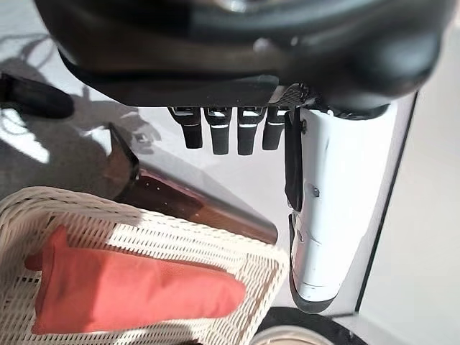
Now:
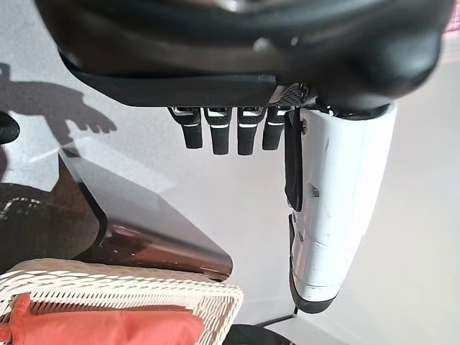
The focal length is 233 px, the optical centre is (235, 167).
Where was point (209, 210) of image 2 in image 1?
[255, 190]
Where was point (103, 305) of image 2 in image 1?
[140, 251]
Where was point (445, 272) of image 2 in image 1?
out of view
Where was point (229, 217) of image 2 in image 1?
[277, 199]
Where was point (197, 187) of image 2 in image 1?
[241, 166]
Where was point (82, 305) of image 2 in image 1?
[120, 247]
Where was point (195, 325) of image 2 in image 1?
[236, 287]
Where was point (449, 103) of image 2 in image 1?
out of view
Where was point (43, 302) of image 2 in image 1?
[82, 239]
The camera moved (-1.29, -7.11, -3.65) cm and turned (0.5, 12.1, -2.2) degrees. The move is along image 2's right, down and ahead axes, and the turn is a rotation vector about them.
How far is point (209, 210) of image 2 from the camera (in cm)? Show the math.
In image 1: (255, 190)
Lens distortion: small
Corrected for the turn = (255, 190) rotated by (-0.5, -12.1, 2.2) degrees = (205, 192)
Parallax in y = 192 - 210 = -18 px
Pixels from centre = 192 - 167 = 25 px
Depth = (focal length * move down - pixels from centre * move ahead) / parallax = (233 * (-7.11) - 25 * (-3.65)) / (-18) = (-1656.63 - (-91.25)) / (-18) = -1565.38 / (-18) = 87.0 cm
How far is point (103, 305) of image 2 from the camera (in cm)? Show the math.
In image 1: (140, 251)
Lens distortion: small
Corrected for the turn = (140, 251) rotated by (-0.5, -12.1, 2.2) degrees = (72, 259)
Parallax in y = 259 - 305 = -46 px
Pixels from centre = 259 - 167 = 92 px
Depth = (focal length * move down - pixels from centre * move ahead) / parallax = (233 * (-7.11) - 92 * (-3.65)) / (-46) = (-1656.63 - (-335.8)) / (-46) = -1320.83 / (-46) = 28.7 cm
